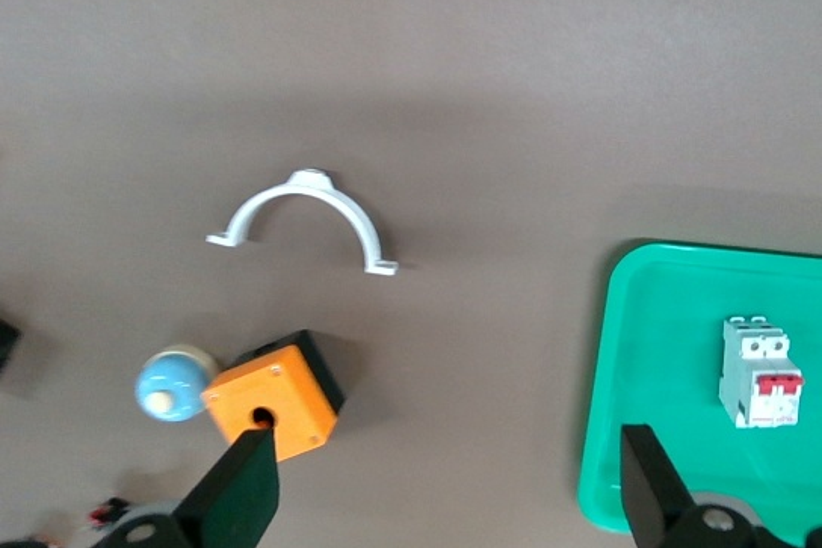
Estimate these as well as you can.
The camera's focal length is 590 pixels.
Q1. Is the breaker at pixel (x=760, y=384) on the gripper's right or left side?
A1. right

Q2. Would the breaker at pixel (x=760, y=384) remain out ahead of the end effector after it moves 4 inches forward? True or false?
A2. True.

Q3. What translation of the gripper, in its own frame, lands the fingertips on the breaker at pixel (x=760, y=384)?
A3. Right by 8.4 inches, down by 3.4 inches and forward by 9.9 inches.

